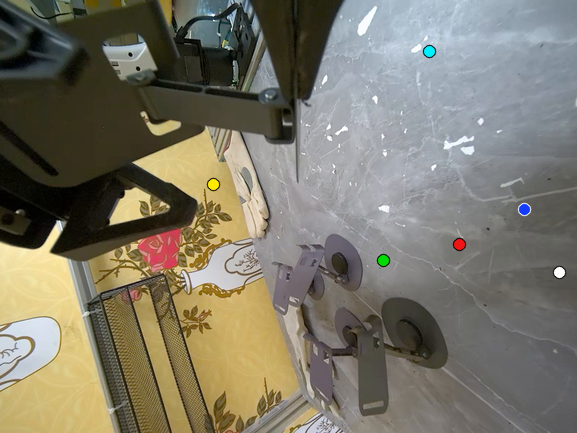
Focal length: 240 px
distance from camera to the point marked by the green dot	0.298 m
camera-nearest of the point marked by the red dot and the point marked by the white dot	the point marked by the white dot
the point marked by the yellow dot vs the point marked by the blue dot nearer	the point marked by the blue dot
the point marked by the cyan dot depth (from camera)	0.201 m
